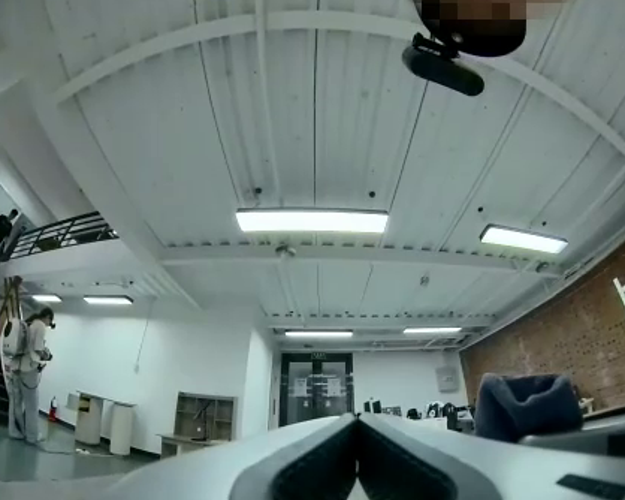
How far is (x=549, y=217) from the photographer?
182.1 centimetres

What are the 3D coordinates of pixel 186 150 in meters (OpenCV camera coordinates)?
(-1.044, -0.845, 1.790)

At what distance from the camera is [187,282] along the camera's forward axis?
10.477ft

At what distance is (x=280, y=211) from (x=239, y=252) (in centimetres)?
106.6

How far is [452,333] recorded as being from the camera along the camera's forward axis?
397.6cm

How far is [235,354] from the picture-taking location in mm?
3044

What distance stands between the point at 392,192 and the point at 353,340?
11.038 feet

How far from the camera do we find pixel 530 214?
6.139 ft

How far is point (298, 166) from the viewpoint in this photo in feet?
6.219

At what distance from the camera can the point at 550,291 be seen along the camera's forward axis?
237.4cm

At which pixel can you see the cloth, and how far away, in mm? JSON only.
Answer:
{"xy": [528, 404], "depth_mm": 66}

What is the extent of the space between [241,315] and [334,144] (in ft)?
9.275

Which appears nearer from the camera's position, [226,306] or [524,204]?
[524,204]

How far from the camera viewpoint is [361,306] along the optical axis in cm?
374.7

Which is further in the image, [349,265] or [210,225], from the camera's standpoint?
[349,265]

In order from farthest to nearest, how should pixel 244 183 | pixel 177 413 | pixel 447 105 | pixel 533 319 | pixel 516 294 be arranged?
1. pixel 516 294
2. pixel 533 319
3. pixel 177 413
4. pixel 244 183
5. pixel 447 105

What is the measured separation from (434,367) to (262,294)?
4.011 metres

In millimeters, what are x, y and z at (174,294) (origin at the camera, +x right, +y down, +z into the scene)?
(-2412, 662, 3649)
